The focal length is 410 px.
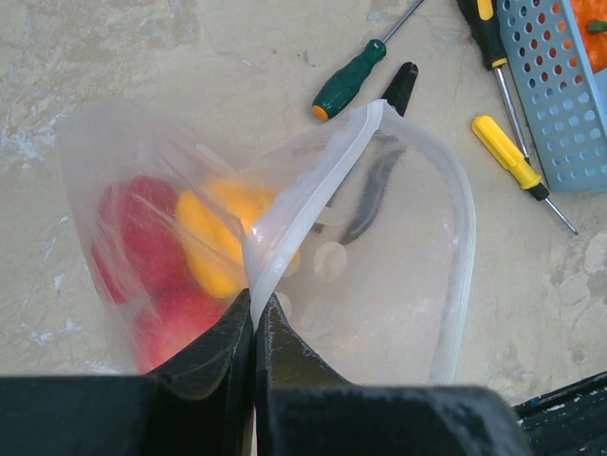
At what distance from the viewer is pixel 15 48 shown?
0.324 metres

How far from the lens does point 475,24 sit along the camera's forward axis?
385 mm

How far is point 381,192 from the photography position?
36.2 centimetres

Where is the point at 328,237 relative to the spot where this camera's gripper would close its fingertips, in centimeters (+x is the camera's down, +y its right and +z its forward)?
(-1.7, 3.6, 19.8)

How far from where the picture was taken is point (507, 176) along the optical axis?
404 millimetres

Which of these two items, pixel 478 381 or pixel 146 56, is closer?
pixel 146 56

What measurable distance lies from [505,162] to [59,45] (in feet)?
1.342

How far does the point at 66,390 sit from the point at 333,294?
1.097 feet

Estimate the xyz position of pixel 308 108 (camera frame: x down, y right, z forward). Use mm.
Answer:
(-107, 4, 369)

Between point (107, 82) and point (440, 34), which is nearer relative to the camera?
point (107, 82)

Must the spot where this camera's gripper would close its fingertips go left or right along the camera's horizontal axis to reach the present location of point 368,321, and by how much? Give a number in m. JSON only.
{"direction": "right", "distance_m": 0.074}

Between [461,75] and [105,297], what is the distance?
381mm

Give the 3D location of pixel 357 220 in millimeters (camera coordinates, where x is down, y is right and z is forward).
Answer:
(-6, 45, 356)

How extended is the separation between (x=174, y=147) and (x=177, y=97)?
44 millimetres

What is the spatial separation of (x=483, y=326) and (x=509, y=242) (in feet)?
0.276

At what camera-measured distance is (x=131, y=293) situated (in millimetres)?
330

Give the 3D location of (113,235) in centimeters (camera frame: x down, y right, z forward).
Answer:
(0.6, -15.9, 33.2)

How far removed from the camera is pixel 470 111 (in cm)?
39.8

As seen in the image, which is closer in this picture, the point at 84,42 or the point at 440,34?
the point at 84,42

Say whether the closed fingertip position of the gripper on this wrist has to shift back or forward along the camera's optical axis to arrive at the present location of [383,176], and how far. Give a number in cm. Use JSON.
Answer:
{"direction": "forward", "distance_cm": 21.2}

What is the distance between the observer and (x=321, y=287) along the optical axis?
0.353m

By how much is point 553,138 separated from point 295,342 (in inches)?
14.65

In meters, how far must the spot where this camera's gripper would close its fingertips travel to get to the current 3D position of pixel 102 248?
0.239

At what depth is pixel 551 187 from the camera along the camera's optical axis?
0.401 meters

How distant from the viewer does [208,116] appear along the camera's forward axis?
1.157ft
